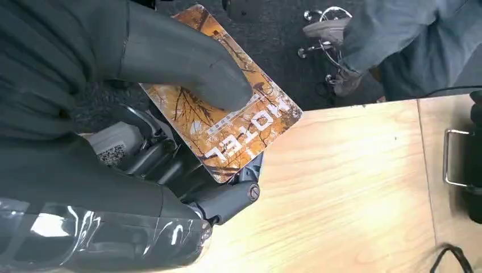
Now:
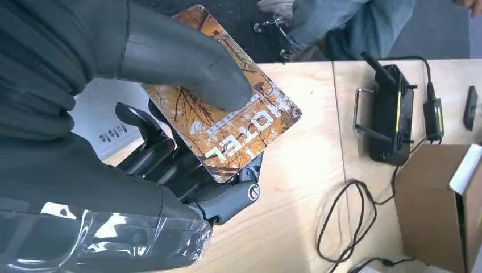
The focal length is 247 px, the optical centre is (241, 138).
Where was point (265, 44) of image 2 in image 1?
[310, 69]
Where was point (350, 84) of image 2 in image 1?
[438, 125]
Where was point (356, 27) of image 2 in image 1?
[419, 50]
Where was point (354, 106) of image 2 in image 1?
[444, 151]
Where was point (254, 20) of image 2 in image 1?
[298, 46]
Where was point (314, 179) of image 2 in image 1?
[399, 246]
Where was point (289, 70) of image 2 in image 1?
[372, 113]
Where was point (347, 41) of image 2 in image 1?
[407, 66]
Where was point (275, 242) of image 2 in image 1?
out of view
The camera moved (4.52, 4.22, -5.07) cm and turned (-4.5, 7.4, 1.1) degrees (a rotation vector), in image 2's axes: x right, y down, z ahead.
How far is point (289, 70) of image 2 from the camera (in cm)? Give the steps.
In image 1: (372, 113)
Lens distortion: small
Without the rotation = (372, 113) rotated by (4.5, -7.4, -1.1) degrees = (334, 93)
Parallax in x = 334 - 289 = 45 px
Pixels from centre = 334 - 241 = 93 px
Depth = (focal length * move right - pixels from centre * move ahead) / parallax = (247 * 4.52 - 93 * (-5.07)) / 45 = (1116.44 - (-471.51)) / 45 = 1587.95 / 45 = 35.3 cm
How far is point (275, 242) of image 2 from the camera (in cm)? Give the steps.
In image 1: out of view, so can't triangulate
Depth: about 35.1 cm
